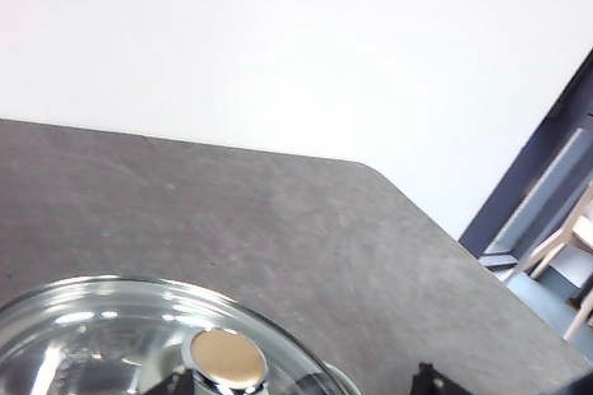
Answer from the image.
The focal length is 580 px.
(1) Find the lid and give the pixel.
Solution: [78, 382]
